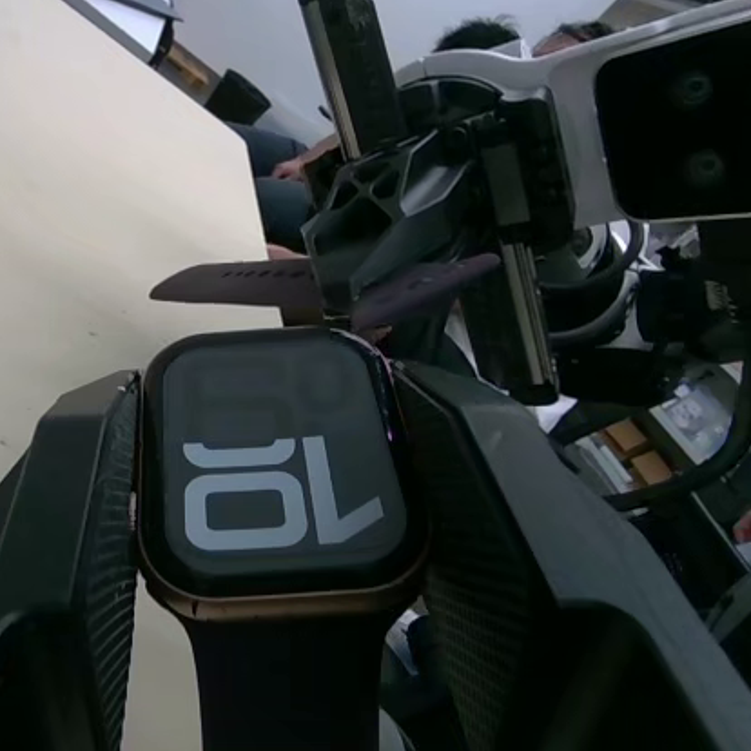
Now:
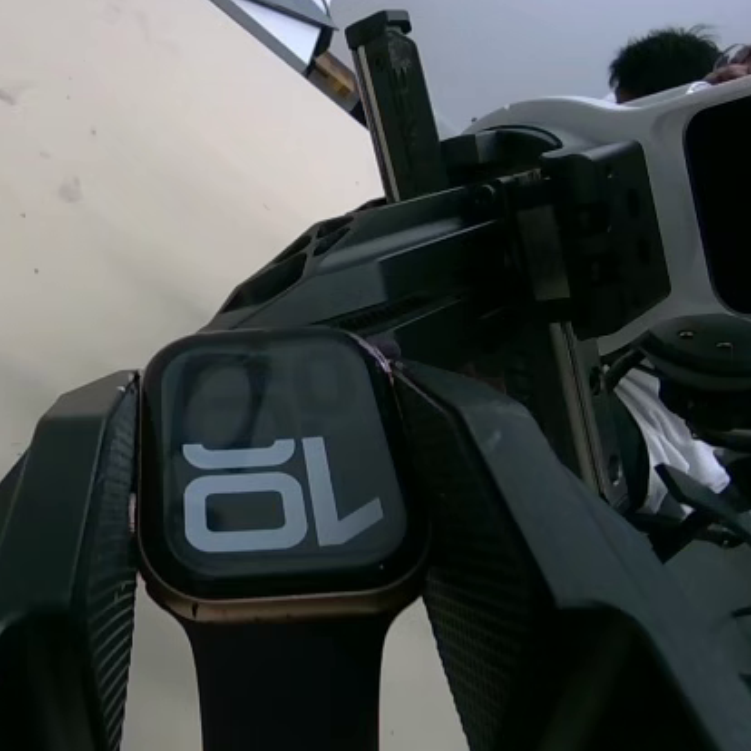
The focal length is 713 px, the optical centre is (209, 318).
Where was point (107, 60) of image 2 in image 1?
out of view
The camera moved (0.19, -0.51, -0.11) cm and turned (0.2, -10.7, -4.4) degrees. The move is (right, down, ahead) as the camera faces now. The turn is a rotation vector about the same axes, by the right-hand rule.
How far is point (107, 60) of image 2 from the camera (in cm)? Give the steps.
Same point in image 1: out of view, so can't triangulate
Estimated depth ≈ 40.8 cm
